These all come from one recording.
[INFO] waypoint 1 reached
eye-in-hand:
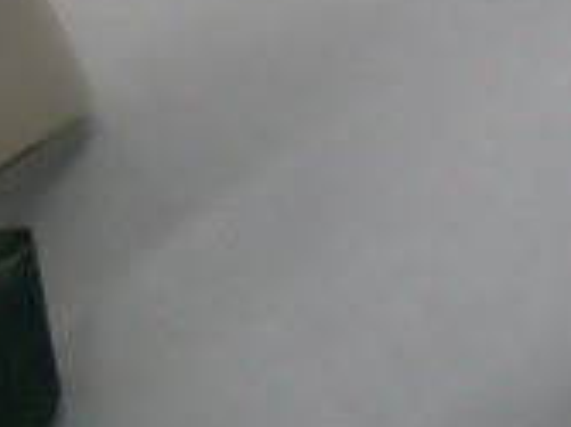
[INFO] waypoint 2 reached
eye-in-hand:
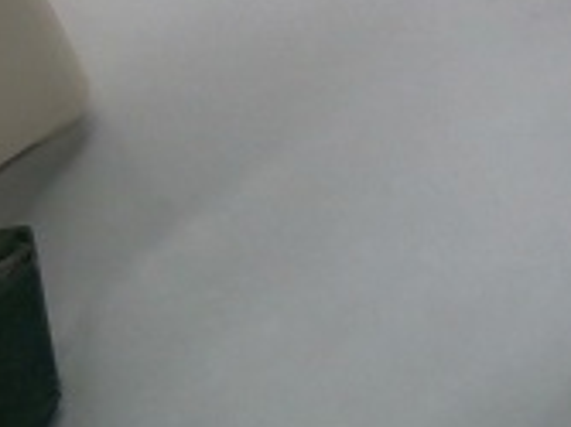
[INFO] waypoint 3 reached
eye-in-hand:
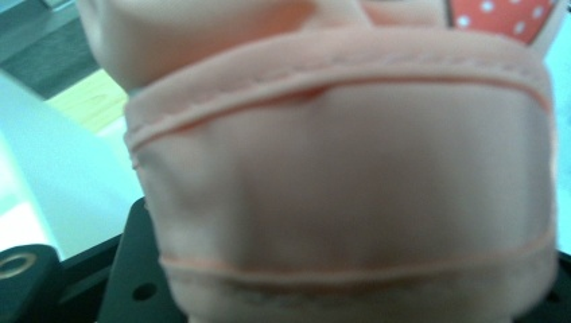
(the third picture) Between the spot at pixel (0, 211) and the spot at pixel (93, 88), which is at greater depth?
The spot at pixel (93, 88)

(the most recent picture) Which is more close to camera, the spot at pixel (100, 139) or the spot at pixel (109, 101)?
The spot at pixel (100, 139)

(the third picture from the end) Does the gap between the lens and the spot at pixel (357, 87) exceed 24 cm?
Nope

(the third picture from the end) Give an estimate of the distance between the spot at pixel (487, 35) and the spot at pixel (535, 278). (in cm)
4.3 cm

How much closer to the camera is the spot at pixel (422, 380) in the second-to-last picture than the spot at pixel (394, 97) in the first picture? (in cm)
2.6 cm

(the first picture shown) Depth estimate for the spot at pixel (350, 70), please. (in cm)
11.8 cm

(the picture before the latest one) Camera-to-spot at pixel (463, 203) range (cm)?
9.6 cm

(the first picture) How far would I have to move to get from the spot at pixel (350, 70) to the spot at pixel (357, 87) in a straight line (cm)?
0.3 cm

